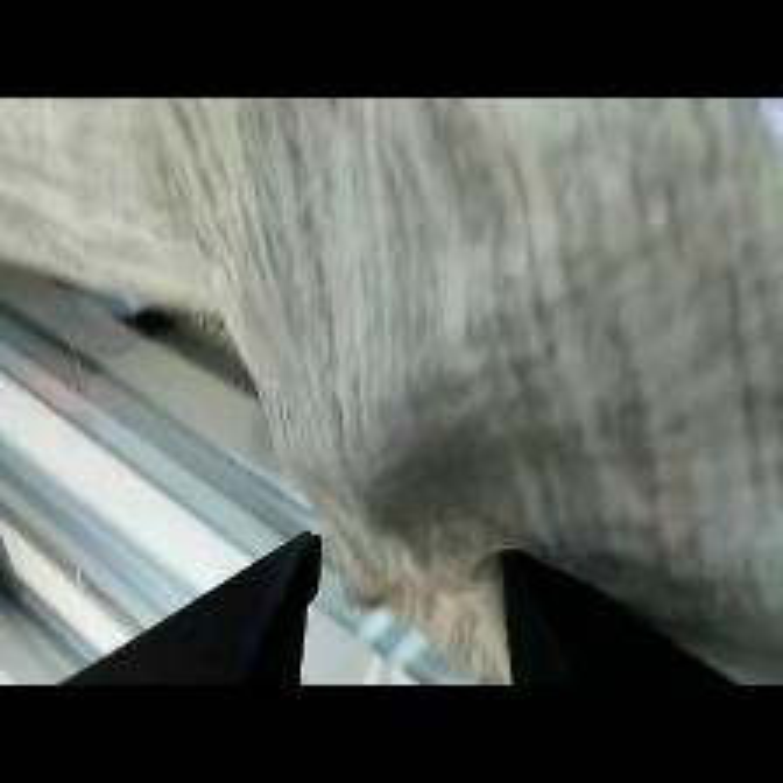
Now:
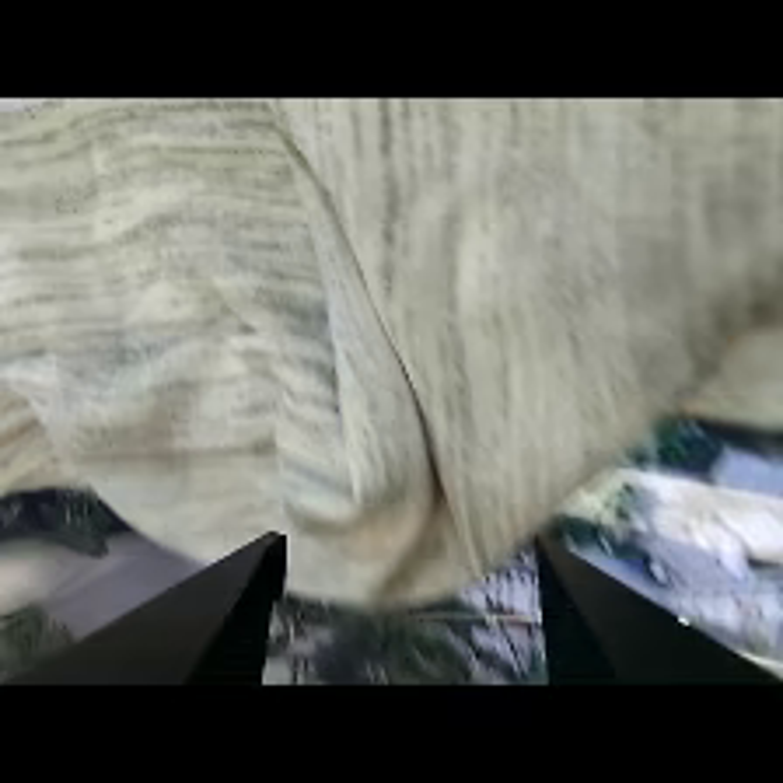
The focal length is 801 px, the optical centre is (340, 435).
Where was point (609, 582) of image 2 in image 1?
on the gripper
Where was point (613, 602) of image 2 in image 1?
on the gripper
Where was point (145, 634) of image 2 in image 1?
on the gripper
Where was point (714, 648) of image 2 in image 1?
on the gripper
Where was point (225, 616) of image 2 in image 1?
on the gripper
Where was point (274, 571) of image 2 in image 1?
on the gripper
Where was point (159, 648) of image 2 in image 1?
on the gripper
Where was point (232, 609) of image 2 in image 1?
on the gripper
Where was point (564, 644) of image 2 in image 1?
on the gripper
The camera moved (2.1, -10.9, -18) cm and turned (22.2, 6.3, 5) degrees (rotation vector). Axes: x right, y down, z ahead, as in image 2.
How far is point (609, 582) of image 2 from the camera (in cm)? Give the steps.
In image 1: it moves with the camera, so can't triangulate
Depth: about 13.8 cm
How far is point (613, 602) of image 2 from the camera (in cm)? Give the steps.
In image 1: it moves with the camera, so can't triangulate
Depth: about 12.8 cm
